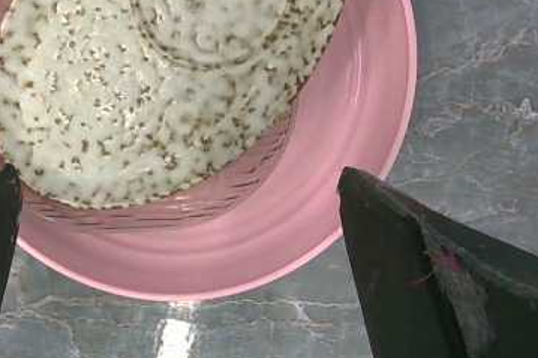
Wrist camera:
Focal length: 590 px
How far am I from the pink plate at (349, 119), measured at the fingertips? 13.5 cm
